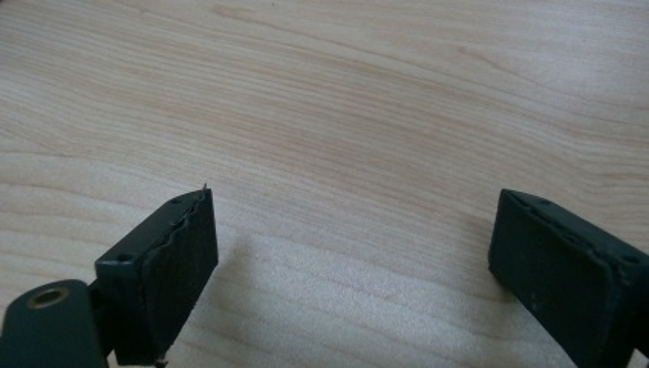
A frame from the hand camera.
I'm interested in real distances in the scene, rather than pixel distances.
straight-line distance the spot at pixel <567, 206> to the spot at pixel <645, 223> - 1 inch
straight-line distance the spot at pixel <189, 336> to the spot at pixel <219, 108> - 3 inches
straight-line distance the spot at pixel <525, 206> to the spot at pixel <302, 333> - 3 inches
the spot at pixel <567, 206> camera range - 4 inches
